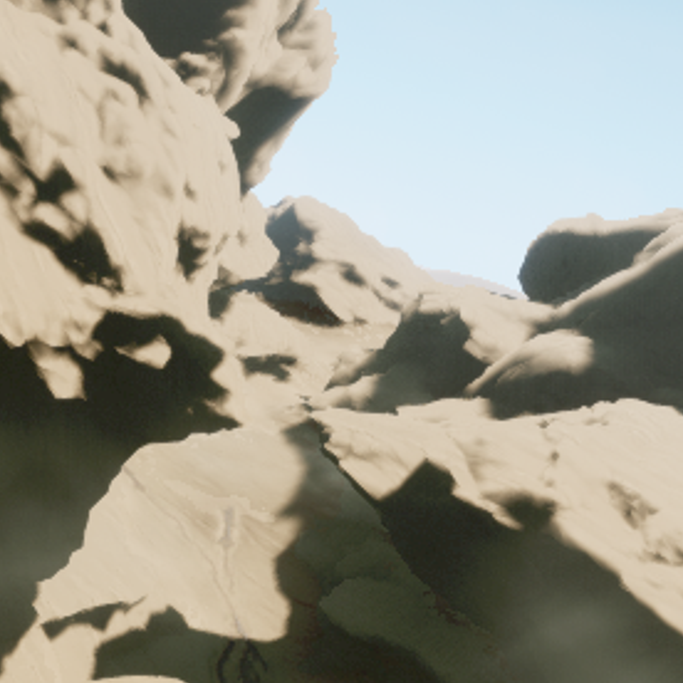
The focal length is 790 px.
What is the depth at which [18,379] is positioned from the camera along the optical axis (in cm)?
4117

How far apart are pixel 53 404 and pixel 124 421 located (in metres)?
3.91

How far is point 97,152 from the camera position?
1802 inches

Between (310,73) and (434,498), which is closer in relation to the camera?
(434,498)

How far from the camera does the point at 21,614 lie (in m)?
44.0

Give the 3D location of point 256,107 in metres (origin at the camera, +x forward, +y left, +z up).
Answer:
(78.81, 8.69, 23.22)

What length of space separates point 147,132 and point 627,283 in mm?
51411

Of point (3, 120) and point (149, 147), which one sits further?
point (149, 147)

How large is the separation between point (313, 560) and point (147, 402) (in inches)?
1115

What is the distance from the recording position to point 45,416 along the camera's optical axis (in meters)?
41.6

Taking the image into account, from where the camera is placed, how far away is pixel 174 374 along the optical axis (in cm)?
4229

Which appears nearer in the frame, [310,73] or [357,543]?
[357,543]

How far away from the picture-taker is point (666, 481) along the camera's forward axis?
1934 inches

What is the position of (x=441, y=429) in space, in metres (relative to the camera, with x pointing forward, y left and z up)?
(60.11, -7.40, -6.64)

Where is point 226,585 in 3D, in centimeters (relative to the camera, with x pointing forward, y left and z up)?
(6180, 923, -1925)

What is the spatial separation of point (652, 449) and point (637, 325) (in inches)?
1096

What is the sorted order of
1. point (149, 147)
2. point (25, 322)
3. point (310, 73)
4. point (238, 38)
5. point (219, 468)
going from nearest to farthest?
point (25, 322), point (149, 147), point (238, 38), point (219, 468), point (310, 73)

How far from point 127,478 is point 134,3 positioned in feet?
131

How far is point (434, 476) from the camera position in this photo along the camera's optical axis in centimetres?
5073

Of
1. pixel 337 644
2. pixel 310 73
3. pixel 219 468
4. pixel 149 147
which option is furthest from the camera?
pixel 310 73

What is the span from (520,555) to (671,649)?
9.17m

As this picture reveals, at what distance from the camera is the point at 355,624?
52.5m

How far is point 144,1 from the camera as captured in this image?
6425 centimetres
